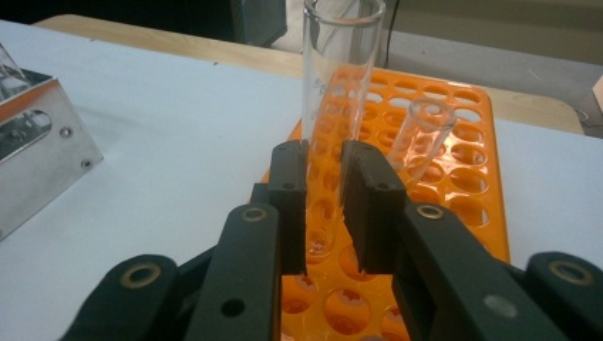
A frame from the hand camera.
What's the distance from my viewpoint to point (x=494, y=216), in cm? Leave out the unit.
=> 15.1
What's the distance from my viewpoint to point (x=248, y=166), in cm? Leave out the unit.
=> 24.8
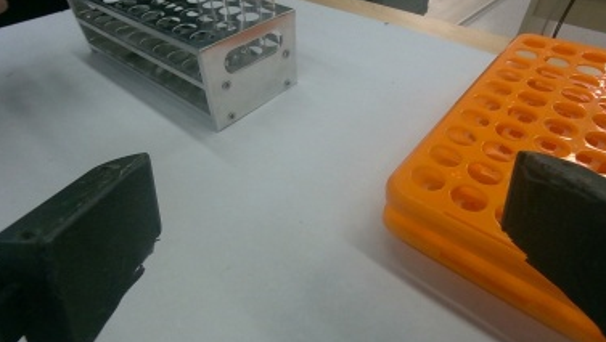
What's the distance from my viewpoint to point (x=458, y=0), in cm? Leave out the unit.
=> 226.4
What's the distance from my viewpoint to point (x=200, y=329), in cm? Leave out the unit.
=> 18.2
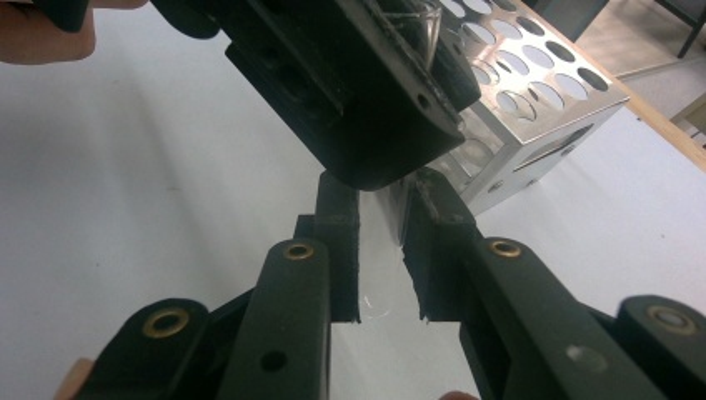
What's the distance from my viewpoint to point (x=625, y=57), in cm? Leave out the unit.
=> 221.5
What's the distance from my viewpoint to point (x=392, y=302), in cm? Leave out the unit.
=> 16.7
